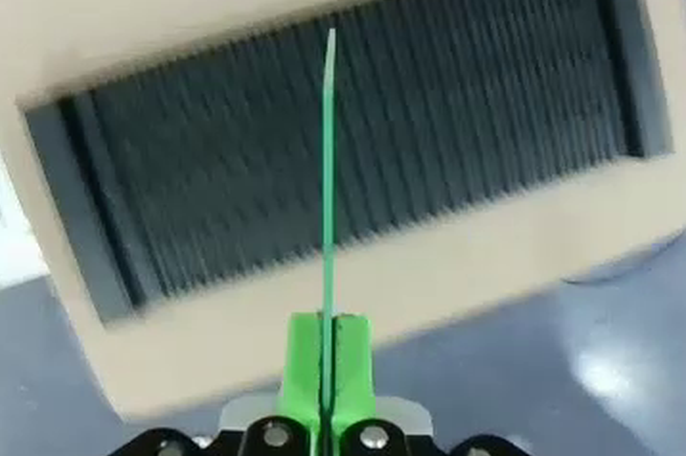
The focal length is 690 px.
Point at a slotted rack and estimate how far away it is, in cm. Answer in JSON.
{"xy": [506, 115], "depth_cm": 52.1}
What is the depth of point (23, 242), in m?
0.669
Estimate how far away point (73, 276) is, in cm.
53.8
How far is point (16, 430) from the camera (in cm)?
151.8
